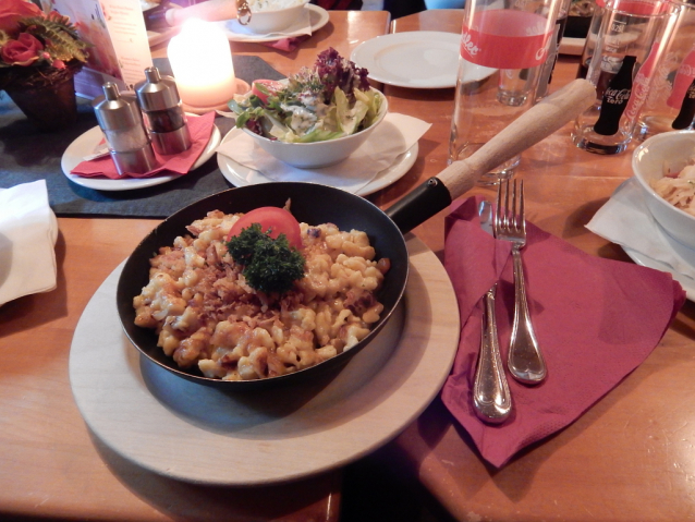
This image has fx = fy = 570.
how long is the thing, the pasta in pan located at (253, 317)
18.0 centimetres
dist the pasta in pan located at (253, 317) to the silver knife located at (490, 355)?
17.4 centimetres
Tell me if the pink cloth napkin located at (565, 327) would slide into a 40 centimetres opening without touching the sides. Return a boolean.
true
